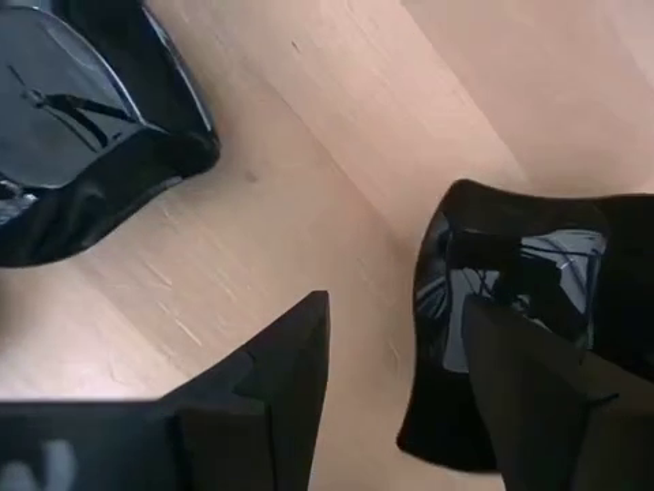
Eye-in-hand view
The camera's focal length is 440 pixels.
As far as I can tell, the spot at pixel (547, 269) is 11.8 cm from the camera.
As far as I can tell, the wavy-edged plate at (606, 288) is 11.8 cm from the camera.
As far as I can tell, the spot at pixel (352, 328) is 16.2 cm from the camera.
